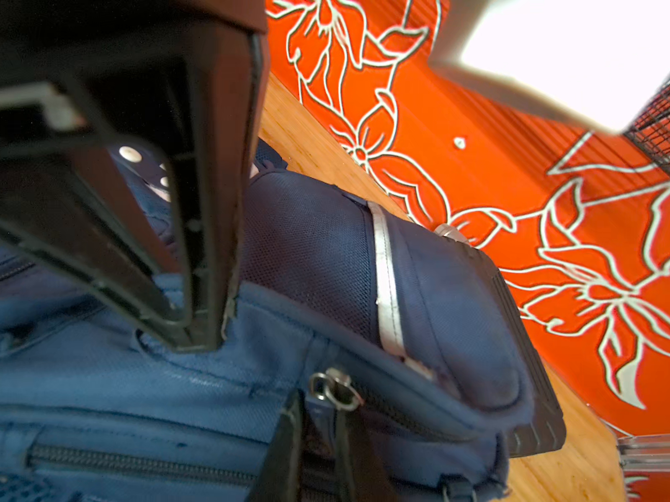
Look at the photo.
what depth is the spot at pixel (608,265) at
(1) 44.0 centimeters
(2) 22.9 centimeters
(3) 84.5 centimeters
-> 1
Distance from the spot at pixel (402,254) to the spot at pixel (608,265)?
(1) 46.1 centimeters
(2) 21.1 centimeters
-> 1
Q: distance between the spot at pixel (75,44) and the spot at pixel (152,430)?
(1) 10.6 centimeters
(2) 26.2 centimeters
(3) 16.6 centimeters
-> 1
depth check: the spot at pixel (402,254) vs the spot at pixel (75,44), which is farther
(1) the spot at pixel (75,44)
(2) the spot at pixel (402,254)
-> 2
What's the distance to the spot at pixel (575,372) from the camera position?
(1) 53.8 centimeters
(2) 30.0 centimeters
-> 1
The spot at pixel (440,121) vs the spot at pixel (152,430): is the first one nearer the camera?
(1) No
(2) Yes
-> 1
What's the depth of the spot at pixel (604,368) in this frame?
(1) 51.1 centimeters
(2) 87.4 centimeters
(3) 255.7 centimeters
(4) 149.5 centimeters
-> 1
